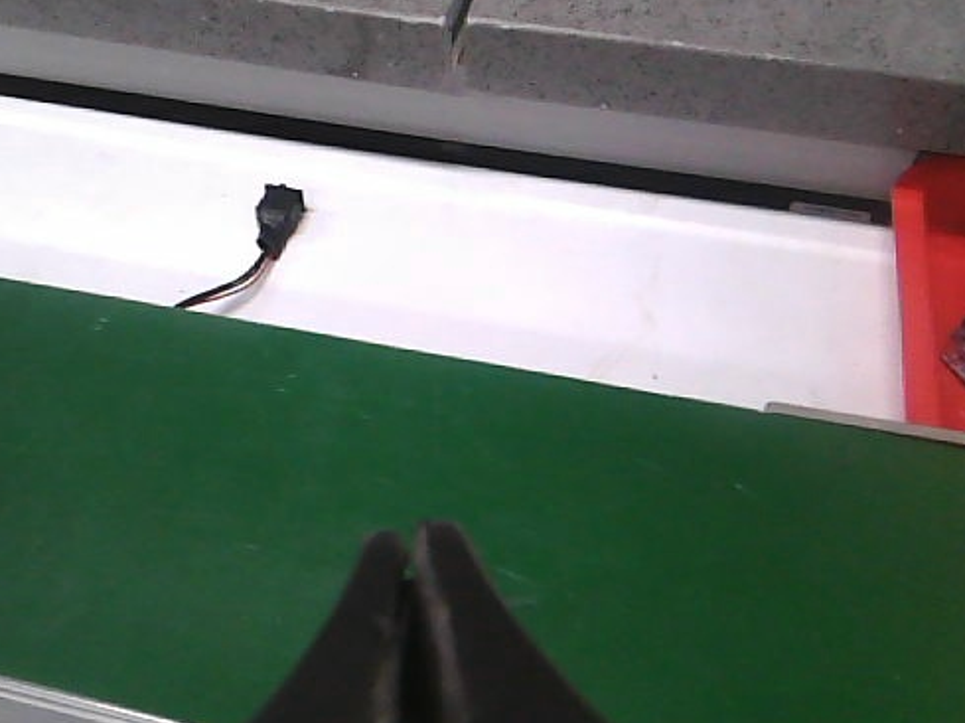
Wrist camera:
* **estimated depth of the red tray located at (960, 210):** 45.8 cm
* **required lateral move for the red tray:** right
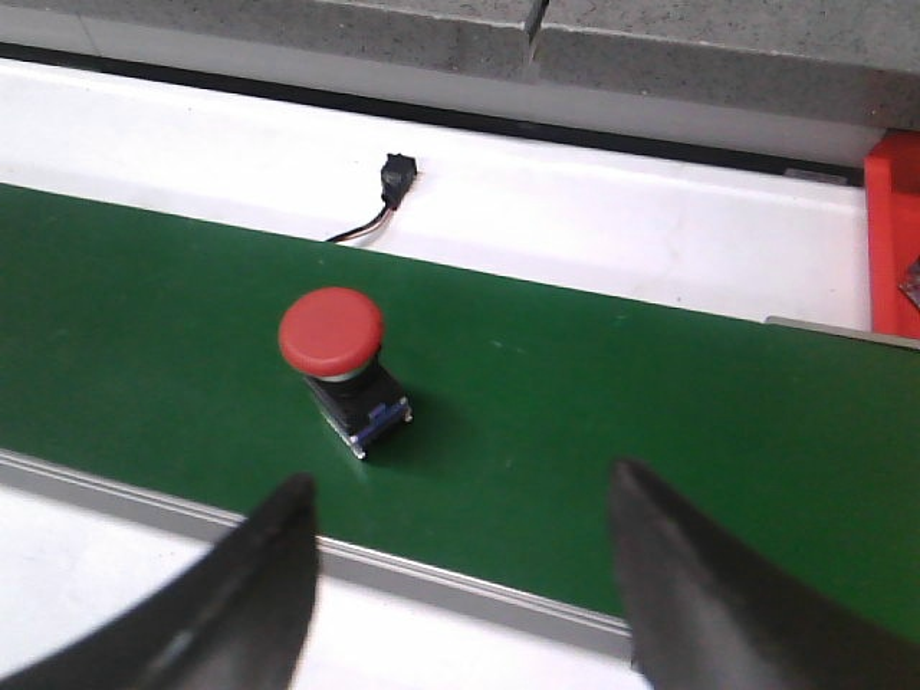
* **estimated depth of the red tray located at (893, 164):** 43.6 cm
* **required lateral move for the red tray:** right
